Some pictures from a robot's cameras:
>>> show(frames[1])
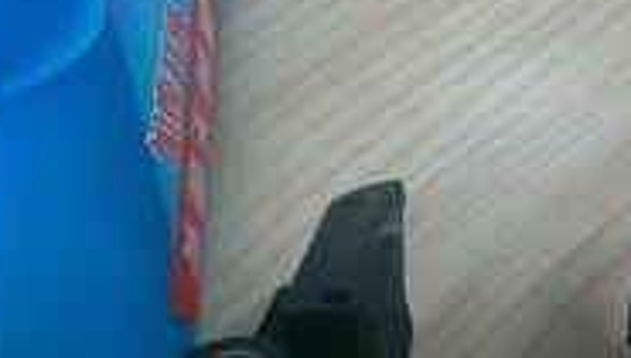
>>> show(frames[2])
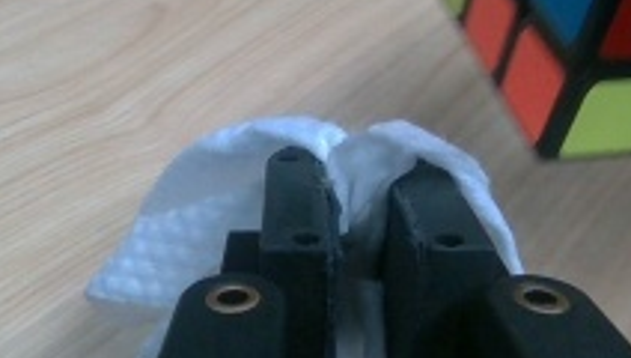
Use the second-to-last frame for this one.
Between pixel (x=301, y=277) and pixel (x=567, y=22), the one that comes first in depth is pixel (x=301, y=277).
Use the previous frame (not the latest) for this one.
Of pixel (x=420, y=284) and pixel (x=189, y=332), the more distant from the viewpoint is pixel (x=420, y=284).
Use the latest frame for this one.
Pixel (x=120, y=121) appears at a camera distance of 20.6 cm.
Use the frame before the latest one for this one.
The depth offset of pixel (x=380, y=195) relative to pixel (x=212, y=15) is -2.3 cm.
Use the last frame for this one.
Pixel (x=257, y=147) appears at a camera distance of 10.3 cm.
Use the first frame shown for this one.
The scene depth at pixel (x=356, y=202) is 9.6 cm.
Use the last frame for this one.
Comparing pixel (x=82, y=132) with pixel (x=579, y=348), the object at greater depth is pixel (x=82, y=132).
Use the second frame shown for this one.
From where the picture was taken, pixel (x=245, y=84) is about 22.6 cm away.
